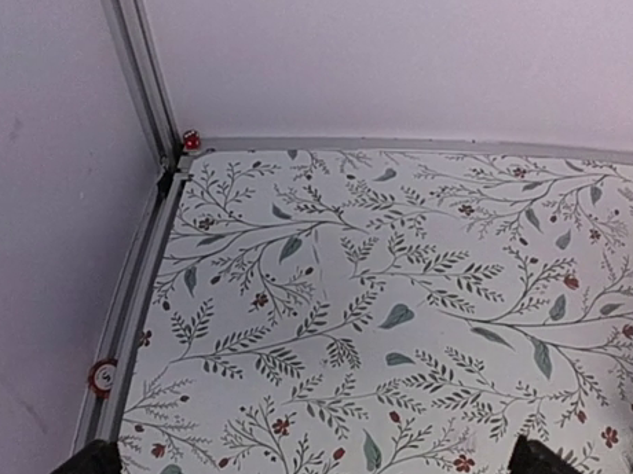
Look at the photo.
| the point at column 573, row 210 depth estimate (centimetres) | 45 |
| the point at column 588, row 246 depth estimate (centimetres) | 42 |
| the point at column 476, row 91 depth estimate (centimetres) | 49 |
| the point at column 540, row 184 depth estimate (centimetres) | 47 |
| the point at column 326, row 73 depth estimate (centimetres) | 49 |
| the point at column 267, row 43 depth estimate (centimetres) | 46 |
